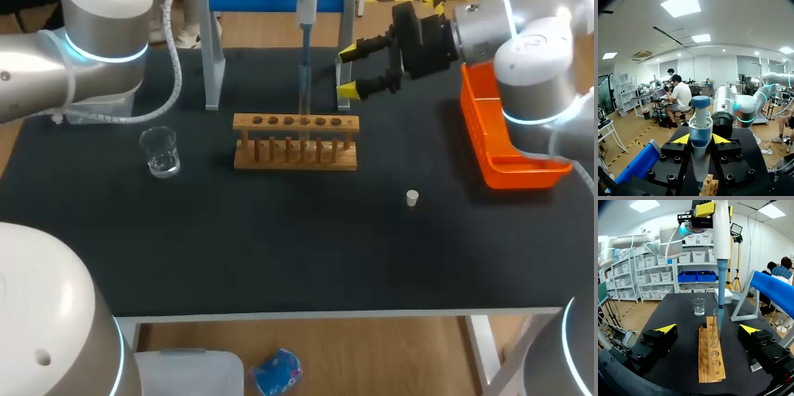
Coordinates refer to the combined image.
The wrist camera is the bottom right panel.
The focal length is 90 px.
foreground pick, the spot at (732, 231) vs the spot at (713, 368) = spot at (713, 368)
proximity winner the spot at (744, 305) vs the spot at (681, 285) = spot at (744, 305)
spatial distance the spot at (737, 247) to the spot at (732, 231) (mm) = 854
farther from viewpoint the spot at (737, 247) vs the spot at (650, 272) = spot at (650, 272)
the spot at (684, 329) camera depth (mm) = 387
